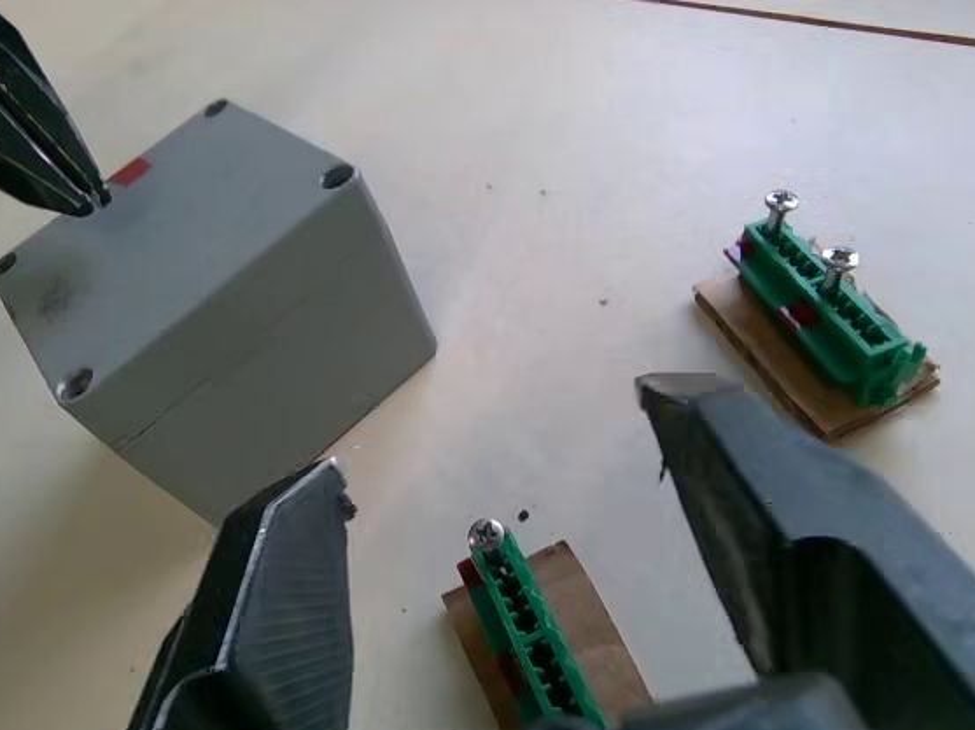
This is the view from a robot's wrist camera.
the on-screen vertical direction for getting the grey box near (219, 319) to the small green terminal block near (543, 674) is down
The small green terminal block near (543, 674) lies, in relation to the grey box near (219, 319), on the right side of it in the image.
